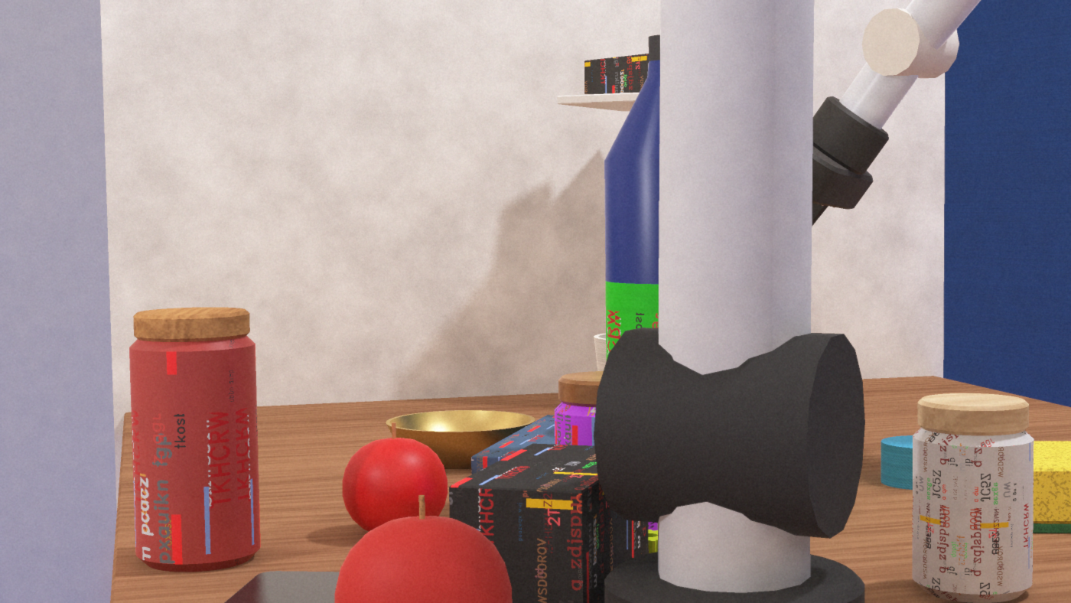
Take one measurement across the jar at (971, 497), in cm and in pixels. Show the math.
True size ≈ 6.0 cm
Opposite edges: (912, 497), (1032, 498)
Size in the image = sqrt((1032 - 912)^2 + (498 - 497)^2) = 120 px
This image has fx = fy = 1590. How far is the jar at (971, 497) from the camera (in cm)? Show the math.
Distance from the camera = focal length * true size / size in the image = 1590 * 6.0 / 120 = 79.5 cm
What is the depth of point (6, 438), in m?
3.831
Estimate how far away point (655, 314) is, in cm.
98.7
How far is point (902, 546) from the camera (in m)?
0.944
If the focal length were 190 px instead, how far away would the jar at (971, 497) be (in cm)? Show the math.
Distance from the camera = focal length * true size / size in the image = 190 * 6.0 / 120 = 9.5 cm
